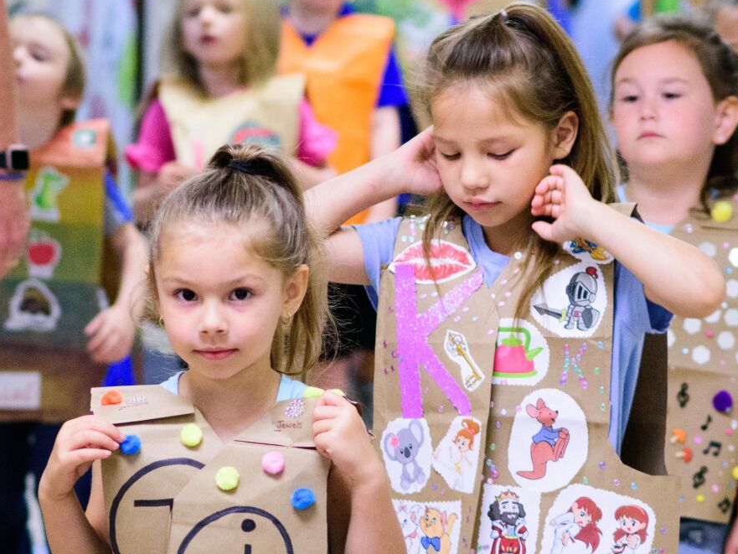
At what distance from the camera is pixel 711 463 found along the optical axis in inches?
223

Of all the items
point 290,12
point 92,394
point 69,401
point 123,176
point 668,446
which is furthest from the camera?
point 123,176

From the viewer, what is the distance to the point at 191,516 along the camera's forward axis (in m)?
3.99

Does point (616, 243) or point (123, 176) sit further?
point (123, 176)

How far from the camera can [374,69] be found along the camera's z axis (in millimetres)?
9950

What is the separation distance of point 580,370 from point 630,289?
186mm

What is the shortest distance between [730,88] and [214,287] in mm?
1947

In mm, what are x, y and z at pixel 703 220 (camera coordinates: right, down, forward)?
(553, -93, 5720)

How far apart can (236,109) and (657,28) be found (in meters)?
3.46

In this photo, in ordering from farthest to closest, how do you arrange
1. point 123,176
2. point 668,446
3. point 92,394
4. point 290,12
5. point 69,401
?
point 123,176 → point 290,12 → point 69,401 → point 668,446 → point 92,394

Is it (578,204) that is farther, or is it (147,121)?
(147,121)

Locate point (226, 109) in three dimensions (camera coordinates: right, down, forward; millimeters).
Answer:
(-375, -441, 9123)

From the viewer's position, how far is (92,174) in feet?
27.7

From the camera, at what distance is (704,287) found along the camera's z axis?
4.56m

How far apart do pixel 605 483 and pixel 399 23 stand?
9.24 metres

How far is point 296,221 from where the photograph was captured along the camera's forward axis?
14.0 ft

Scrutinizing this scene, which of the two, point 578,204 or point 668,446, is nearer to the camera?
point 578,204

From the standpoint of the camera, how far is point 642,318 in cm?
479

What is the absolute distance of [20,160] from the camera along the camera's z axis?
644 centimetres

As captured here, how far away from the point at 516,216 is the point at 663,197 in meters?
1.01

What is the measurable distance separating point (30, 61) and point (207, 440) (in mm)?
4679

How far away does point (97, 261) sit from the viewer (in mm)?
8438

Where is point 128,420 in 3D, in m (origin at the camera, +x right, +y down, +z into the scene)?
(-0.28, 0.17, 4.06)
